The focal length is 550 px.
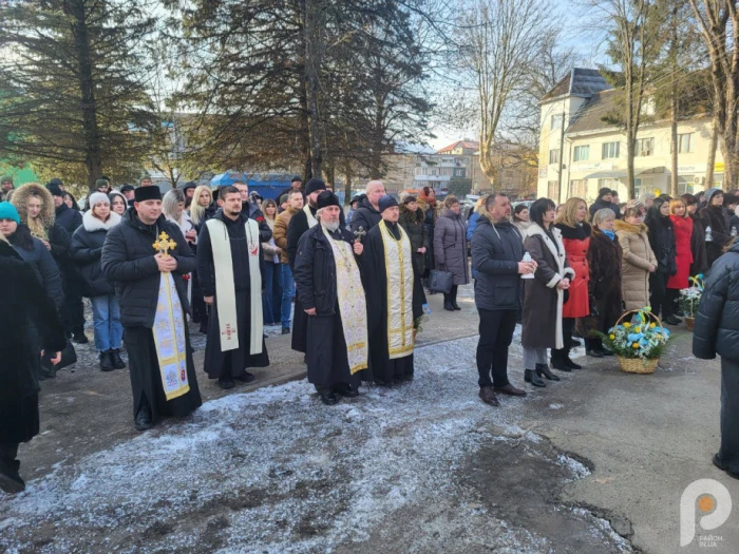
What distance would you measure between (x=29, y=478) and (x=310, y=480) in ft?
6.37

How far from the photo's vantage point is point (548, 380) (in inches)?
232

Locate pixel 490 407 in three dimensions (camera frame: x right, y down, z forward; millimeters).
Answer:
(1103, 1194, 5043)

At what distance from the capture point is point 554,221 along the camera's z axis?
19.8 feet

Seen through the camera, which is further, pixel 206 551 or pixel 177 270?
pixel 177 270

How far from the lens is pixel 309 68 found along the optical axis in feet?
34.6

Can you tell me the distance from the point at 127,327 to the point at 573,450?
367 centimetres

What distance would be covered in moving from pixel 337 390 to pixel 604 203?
18.2 ft

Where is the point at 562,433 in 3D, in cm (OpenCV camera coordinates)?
(156, 127, 449)

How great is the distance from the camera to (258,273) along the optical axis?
5801 mm

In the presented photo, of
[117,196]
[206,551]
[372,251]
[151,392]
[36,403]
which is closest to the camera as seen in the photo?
[206,551]

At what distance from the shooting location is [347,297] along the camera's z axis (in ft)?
17.2

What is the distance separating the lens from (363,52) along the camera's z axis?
37.0 feet

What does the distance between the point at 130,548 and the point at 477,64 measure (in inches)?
1060

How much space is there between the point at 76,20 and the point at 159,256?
15.8 meters

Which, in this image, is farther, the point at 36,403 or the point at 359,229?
the point at 359,229

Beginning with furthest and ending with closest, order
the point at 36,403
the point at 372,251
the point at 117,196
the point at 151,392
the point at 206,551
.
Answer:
the point at 117,196 > the point at 372,251 > the point at 151,392 > the point at 36,403 > the point at 206,551

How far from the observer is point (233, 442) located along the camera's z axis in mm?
4309

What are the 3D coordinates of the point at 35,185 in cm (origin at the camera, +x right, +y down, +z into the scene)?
(-353, -97, 584)

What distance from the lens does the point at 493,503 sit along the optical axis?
343cm

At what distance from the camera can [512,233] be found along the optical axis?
204 inches

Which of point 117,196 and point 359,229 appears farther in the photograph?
point 117,196

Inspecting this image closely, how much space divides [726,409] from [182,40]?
47.0 ft
